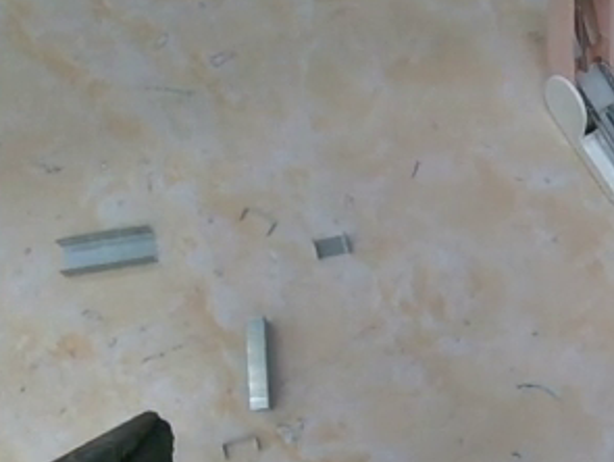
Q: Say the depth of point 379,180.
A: I'd estimate 33.9 cm.
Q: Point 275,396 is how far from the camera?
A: 31.6 cm, roughly.
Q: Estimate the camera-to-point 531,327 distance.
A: I'd say 32.3 cm.
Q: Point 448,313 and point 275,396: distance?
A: Approximately 7.6 cm.
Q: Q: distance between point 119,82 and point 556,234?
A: 18.8 cm or so.
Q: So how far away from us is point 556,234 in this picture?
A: Roughly 33.3 cm.
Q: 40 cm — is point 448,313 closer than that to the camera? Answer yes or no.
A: Yes.
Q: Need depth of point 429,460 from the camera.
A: 30.8 cm or so.
